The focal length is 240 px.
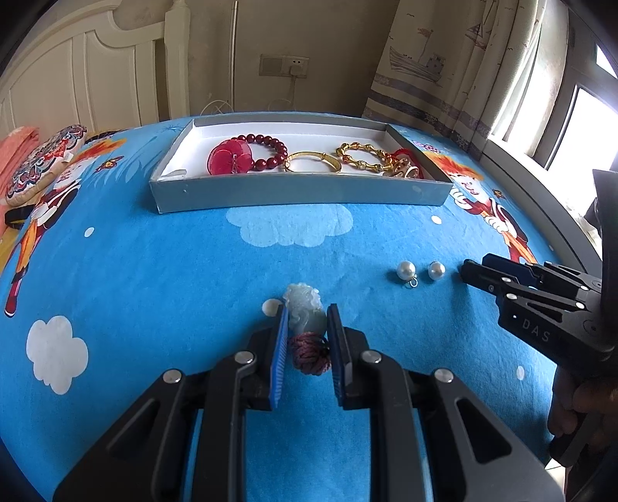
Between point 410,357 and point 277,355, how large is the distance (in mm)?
90

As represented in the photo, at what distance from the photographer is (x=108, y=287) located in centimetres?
12.5

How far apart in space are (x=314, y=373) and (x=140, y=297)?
0.387ft

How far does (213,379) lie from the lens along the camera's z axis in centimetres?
6.2

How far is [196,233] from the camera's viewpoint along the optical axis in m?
0.167

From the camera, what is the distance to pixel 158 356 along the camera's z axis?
10.6 cm

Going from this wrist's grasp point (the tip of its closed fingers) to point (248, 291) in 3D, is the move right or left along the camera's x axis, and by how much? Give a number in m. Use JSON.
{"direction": "left", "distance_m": 0.036}

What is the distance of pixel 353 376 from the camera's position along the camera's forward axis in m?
0.070

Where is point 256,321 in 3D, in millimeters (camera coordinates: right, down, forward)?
(-29, 38, 130)

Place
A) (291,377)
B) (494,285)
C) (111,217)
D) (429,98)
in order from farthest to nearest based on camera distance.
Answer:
(429,98) > (111,217) > (494,285) > (291,377)

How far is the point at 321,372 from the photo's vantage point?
0.103 metres

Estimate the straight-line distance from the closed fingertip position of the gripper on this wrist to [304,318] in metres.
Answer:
0.015

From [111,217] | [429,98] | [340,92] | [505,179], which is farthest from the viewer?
[340,92]

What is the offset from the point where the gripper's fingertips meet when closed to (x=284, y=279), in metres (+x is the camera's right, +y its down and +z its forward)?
(-0.015, -0.018, 0.021)

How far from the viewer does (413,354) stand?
12.6 cm

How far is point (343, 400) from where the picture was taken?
62 mm

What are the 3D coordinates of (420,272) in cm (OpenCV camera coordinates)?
(8.7, 1.4, 16.9)

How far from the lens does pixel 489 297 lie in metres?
0.160

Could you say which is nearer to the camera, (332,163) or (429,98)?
(332,163)

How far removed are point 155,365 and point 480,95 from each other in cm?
65.1

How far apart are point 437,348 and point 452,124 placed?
589mm

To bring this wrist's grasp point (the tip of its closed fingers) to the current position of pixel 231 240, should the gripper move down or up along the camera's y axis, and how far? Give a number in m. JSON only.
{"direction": "up", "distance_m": 0.045}

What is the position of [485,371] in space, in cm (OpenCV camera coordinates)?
(12.5, 8.2, 11.7)

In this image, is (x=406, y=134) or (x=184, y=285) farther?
(x=406, y=134)

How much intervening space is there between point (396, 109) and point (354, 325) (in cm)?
65.1

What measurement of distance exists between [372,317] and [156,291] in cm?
13.9

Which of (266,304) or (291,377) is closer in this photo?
(291,377)
